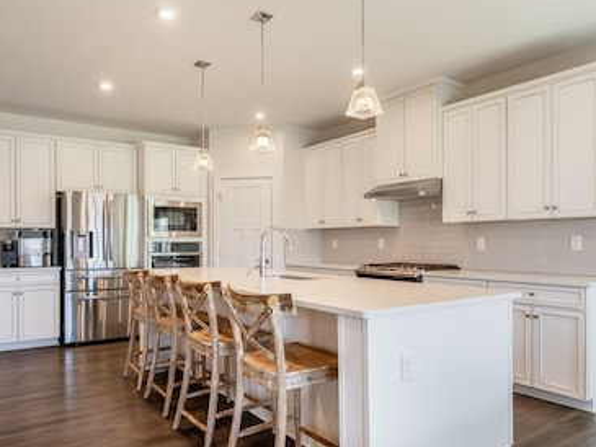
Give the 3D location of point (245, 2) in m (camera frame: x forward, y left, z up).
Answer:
(2.98, 0.35, 1.41)

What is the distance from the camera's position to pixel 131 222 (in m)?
5.39

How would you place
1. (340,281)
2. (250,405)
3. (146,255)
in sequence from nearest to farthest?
(250,405), (340,281), (146,255)

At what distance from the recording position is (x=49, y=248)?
5.25m

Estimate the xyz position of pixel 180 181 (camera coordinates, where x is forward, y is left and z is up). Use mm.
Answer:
(5861, 1538, 531)

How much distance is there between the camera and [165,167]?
5762 mm

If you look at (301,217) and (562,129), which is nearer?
(562,129)

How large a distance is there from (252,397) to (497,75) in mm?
3541

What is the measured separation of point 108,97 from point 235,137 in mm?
1780

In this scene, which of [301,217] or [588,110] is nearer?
[588,110]

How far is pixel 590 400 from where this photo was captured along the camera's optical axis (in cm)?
325

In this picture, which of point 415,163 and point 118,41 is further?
point 415,163

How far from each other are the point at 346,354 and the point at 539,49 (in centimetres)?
322

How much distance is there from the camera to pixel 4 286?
184 inches

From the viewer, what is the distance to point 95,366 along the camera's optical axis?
415 cm

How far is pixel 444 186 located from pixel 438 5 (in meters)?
1.77

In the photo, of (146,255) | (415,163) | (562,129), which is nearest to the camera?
(562,129)

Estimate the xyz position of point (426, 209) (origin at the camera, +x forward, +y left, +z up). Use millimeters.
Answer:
(4985, -1327, 137)

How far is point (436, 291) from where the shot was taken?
2.49 m

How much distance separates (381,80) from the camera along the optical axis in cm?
448

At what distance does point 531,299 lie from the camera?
3489mm

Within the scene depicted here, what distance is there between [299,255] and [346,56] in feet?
9.48

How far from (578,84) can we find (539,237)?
123cm
